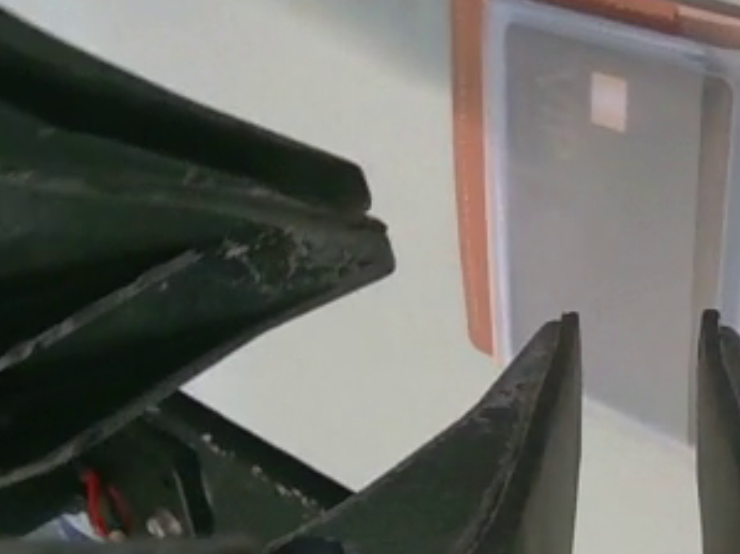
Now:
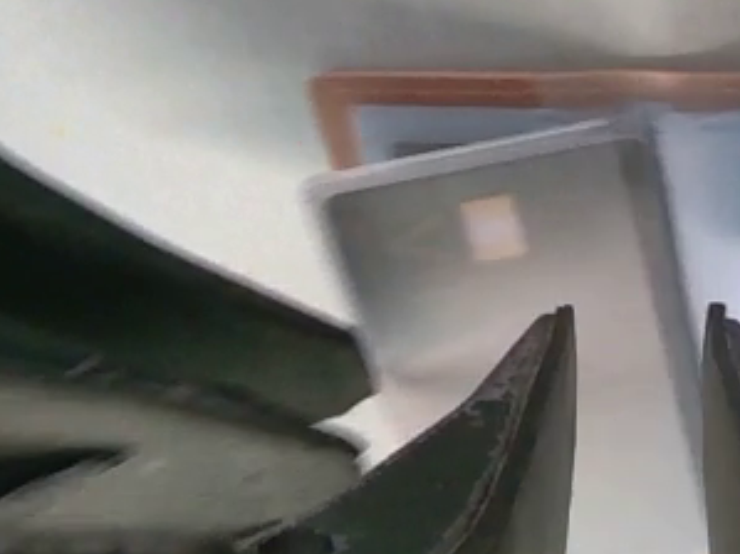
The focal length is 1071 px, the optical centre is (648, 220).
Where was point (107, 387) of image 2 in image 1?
moved
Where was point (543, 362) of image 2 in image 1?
on the gripper
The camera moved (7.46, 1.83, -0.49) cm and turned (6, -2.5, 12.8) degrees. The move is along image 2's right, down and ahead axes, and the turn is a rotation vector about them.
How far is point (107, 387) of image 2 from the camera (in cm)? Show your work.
In image 1: it moved, so can't triangulate
Estimated depth ≈ 14.8 cm
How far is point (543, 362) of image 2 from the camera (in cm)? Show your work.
In image 1: it moves with the camera, so can't triangulate
Estimated depth ≈ 12.2 cm
